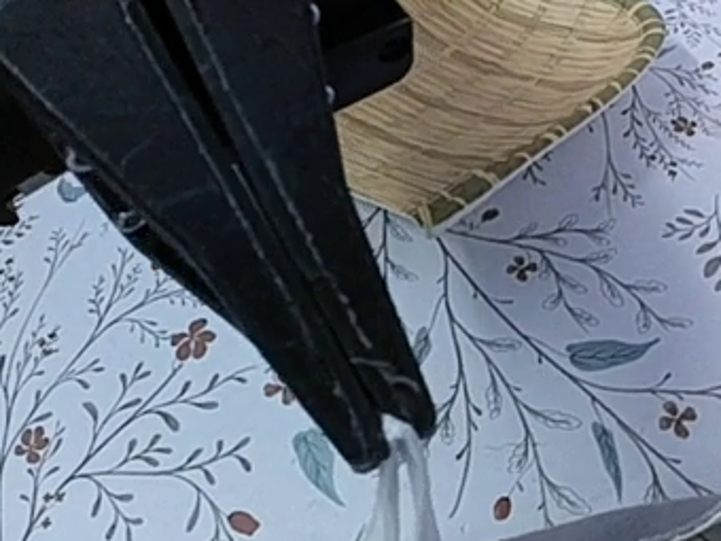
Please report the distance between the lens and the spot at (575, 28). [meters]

0.369 meters

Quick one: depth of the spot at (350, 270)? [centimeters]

8.6 centimeters

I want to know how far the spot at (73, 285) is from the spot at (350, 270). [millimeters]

263 millimeters

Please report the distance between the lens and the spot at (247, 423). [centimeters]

25.2 centimeters

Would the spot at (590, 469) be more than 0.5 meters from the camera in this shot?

Nope

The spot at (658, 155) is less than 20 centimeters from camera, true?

Nope

